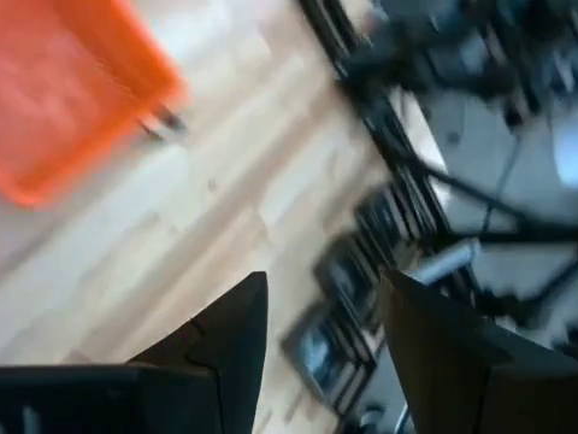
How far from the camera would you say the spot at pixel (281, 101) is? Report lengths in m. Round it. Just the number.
0.58

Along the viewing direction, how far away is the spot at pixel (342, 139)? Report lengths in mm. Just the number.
664

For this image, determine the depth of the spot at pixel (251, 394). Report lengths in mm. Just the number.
81

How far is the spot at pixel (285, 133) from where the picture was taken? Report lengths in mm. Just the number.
580

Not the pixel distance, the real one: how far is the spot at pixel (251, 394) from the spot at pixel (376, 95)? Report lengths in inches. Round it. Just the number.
26

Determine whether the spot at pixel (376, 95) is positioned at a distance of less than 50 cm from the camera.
no

